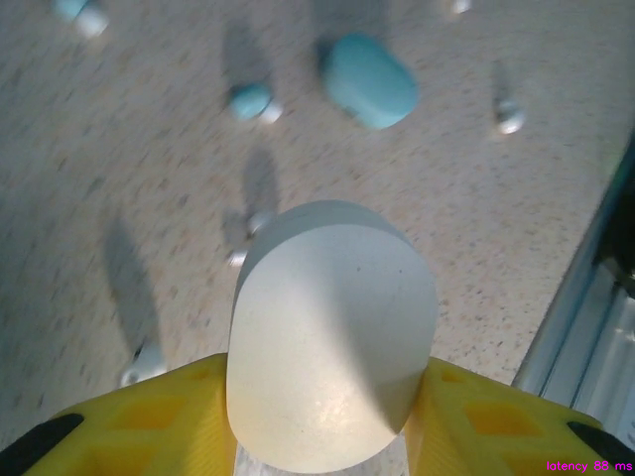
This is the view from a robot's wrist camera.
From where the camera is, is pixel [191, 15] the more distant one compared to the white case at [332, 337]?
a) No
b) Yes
b) Yes
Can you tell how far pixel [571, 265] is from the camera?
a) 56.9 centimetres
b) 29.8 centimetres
b) 29.8 centimetres
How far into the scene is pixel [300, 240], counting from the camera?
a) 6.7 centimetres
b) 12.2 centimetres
a) 6.7 centimetres
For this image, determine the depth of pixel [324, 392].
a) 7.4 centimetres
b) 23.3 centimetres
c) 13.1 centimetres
a) 7.4 centimetres
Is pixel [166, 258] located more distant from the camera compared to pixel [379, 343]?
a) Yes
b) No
a) Yes
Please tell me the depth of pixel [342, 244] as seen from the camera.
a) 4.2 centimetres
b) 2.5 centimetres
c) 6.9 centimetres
c) 6.9 centimetres
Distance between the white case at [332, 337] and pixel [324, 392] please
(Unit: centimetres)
1.1 centimetres
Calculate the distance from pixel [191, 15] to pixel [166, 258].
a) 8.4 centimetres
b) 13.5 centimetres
b) 13.5 centimetres
